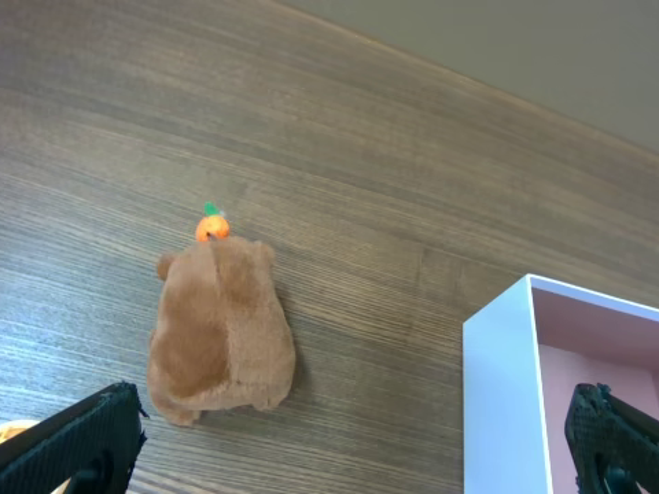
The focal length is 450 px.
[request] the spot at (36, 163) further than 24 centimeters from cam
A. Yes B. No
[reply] A. Yes
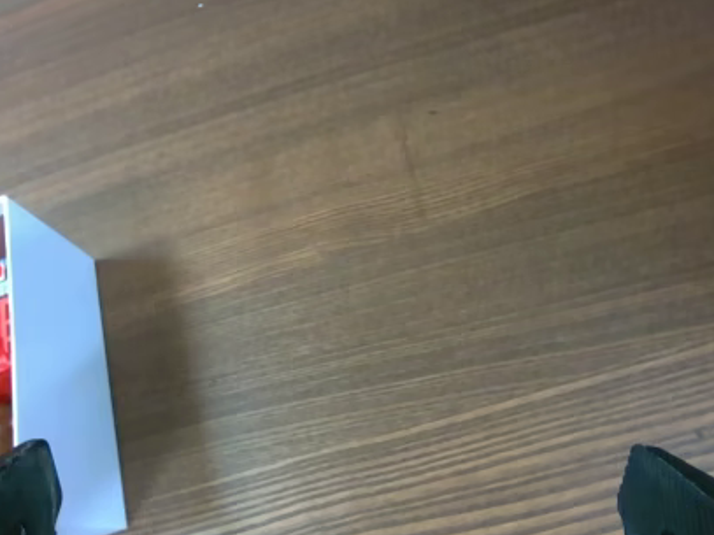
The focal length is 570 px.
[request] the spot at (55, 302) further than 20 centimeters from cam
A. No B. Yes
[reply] B. Yes
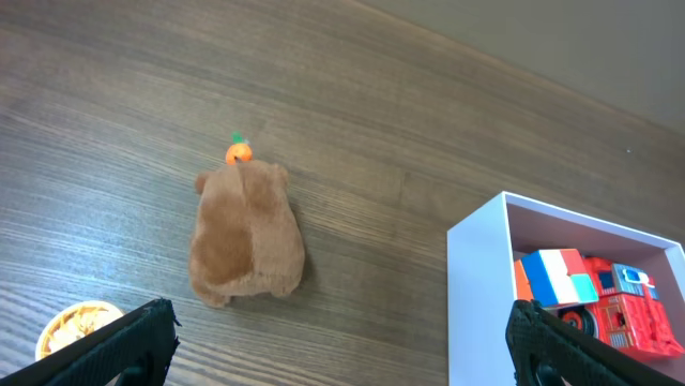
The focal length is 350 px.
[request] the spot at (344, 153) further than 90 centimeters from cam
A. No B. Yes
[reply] A. No
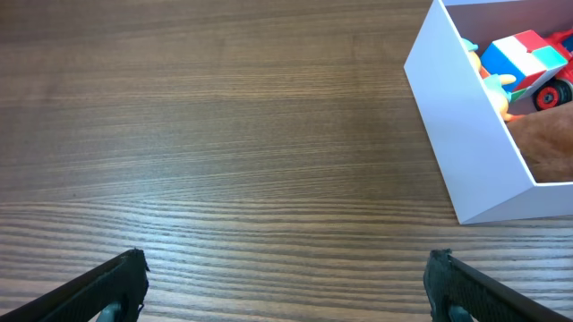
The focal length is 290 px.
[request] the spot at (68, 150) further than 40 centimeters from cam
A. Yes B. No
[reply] B. No
